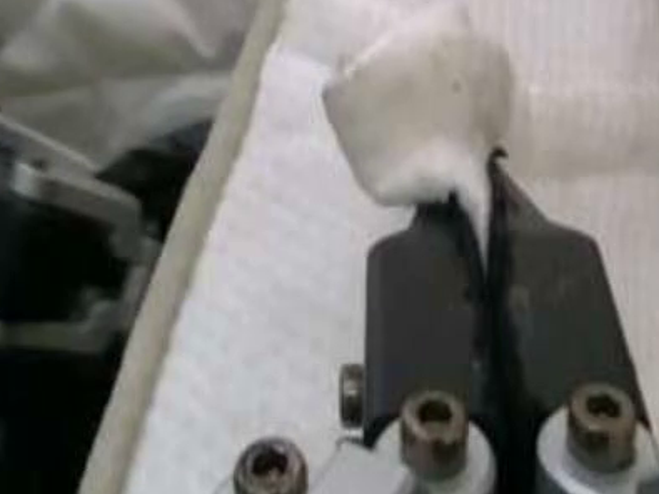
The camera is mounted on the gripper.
Give me the depth of the surface at (x=0, y=227). Answer in centimeters. Digits only.
24.0
Does the surface at (x=583, y=418) or the surface at (x=112, y=89) sit farther from the camera?
surface at (x=112, y=89)
The surface at (x=536, y=292) is how far from the camera, in centimeters? Digits only.
10.9
Which has the lower depth value, the surface at (x=614, y=366) or the surface at (x=100, y=35)?
surface at (x=614, y=366)
How far is the surface at (x=80, y=267) from where the picture was taken, in centimeters? Digits only.
26.2
Distance of the surface at (x=100, y=35) relative to the surface at (x=112, y=89), in centimeters? Digits only.
2.3
